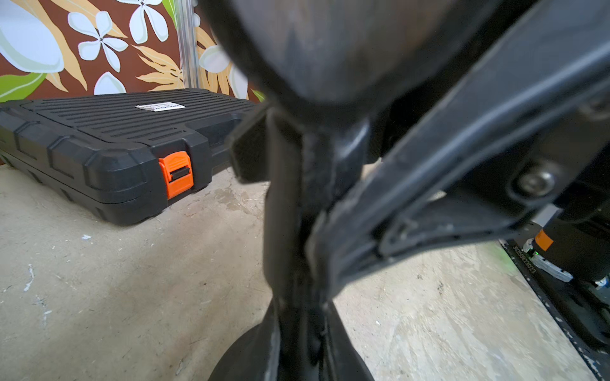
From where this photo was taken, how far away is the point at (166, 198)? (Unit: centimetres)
around 25.5 cm

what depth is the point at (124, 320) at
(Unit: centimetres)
around 16.2 cm

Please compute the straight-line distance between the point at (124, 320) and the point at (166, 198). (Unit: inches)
around 5.0 in

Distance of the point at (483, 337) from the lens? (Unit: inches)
around 7.5 in

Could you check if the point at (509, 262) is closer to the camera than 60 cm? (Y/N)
Y

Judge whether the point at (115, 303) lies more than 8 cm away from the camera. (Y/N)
Y

